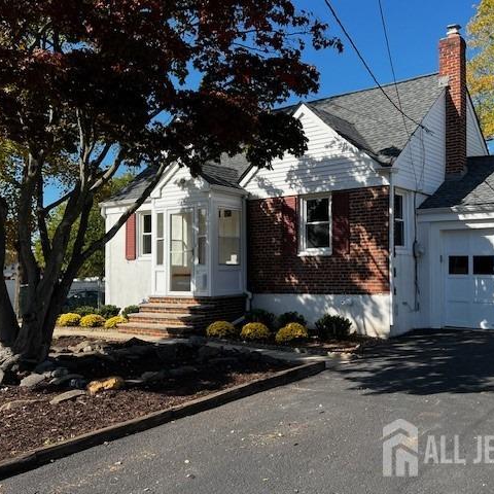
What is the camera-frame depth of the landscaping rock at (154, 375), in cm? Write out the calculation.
Edge pixels: (140, 377), (165, 374)
Real size across the view ≈ 35.7 cm
Size in the image = √((165 - 140)² + (377 - 374)²) = 25 px
Focal length ≈ 560 px
Distance from the camera = focal length × real size / size in the image = 560 × 35.7 / 25 = 799.7 cm
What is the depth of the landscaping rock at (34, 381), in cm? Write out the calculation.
Edge pixels: (20, 386), (44, 374)
Real size across the view ≈ 38.6 cm
Size in the image = √((44 - 20)² + (386 - 374)²) = 27 px
Distance from the camera = focal length × real size / size in the image = 560 × 38.6 / 27 = 800.6 cm
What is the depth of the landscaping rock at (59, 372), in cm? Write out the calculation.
Edge pixels: (51, 375), (67, 369)
Real size across the view ≈ 25.4 cm
Size in the image = √((67 - 51)² + (375 - 369)²) = 17 px
Distance from the camera = focal length × real size / size in the image = 560 × 25.4 / 17 = 836.7 cm
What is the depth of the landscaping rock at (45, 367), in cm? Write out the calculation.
Edge pixels: (34, 370), (54, 365)
Real size across the view ≈ 31.4 cm
Size in the image = √((54 - 34)² + (370 - 365)²) = 21 px
Distance from the camera = focal length × real size / size in the image = 560 × 31.4 / 21 = 837.3 cm
